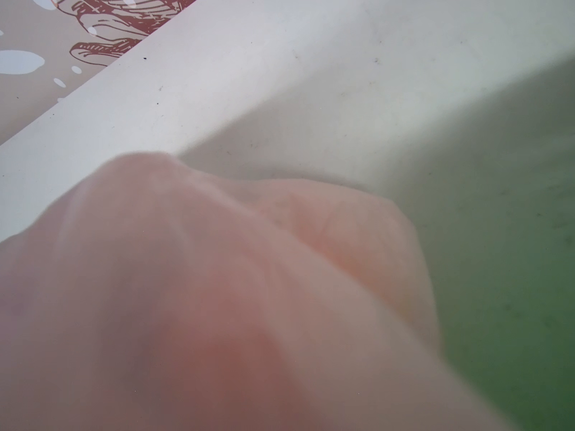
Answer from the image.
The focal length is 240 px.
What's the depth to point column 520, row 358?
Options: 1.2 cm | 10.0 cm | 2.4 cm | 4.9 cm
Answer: 10.0 cm
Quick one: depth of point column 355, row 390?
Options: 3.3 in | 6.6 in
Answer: 3.3 in
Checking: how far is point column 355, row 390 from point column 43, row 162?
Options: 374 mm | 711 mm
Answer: 374 mm
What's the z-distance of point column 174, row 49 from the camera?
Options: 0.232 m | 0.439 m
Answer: 0.232 m
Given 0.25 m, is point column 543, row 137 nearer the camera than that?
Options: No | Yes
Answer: Yes
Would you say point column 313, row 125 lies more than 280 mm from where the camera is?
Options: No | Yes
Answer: No
